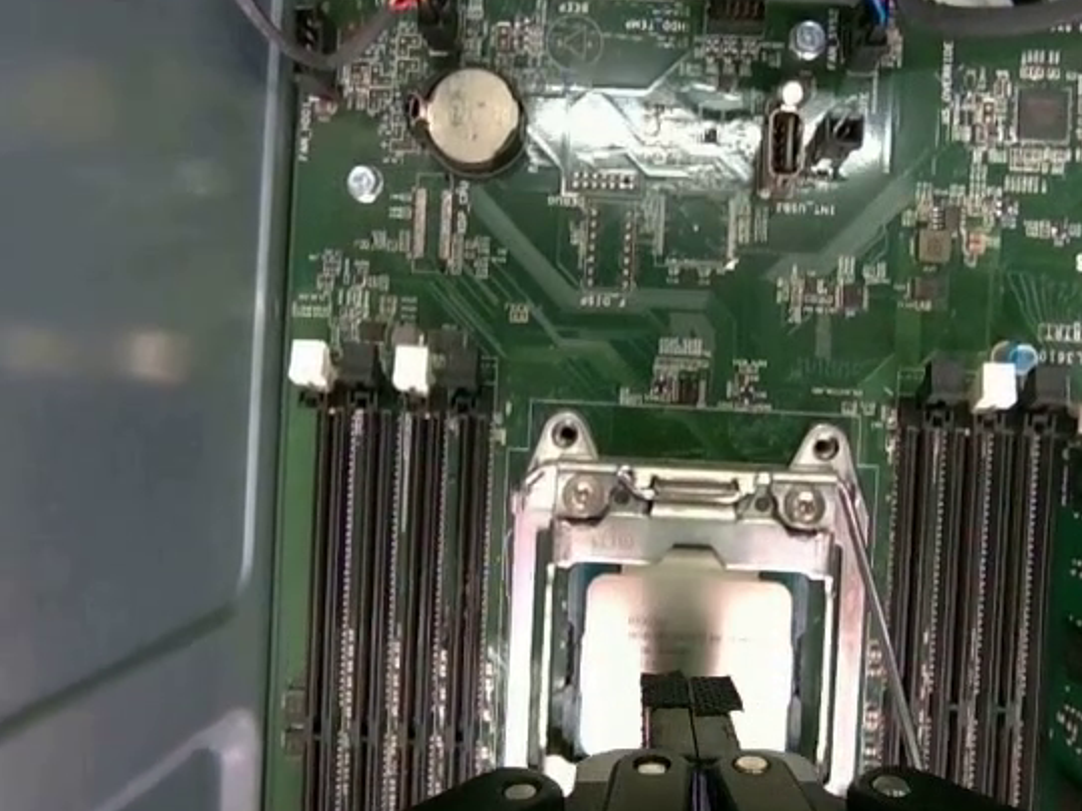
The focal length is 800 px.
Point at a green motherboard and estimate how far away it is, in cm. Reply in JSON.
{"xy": [713, 225], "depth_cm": 17.2}
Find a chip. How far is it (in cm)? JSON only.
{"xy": [1044, 111], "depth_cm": 17.1}
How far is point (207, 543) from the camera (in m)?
0.15
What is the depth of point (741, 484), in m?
0.17
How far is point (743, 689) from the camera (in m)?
0.16
